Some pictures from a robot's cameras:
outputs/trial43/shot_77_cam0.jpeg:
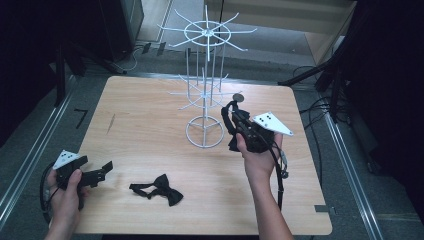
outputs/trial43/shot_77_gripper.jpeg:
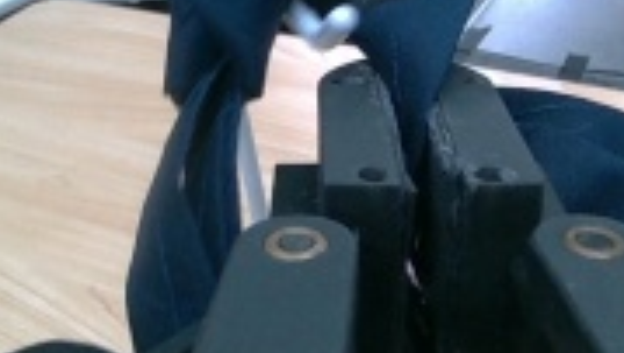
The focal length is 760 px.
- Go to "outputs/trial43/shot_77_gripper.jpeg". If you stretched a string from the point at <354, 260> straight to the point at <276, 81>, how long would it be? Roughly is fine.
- 17 inches
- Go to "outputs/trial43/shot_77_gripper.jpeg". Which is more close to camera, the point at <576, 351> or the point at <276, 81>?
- The point at <576, 351>
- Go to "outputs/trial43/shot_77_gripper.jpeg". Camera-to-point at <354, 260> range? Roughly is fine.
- 3 inches
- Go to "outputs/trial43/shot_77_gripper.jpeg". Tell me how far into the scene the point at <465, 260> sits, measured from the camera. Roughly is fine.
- 3 inches
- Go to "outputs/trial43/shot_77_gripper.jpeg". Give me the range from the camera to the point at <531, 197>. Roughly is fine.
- 3 inches
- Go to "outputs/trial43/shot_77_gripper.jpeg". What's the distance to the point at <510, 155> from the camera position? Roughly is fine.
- 3 inches
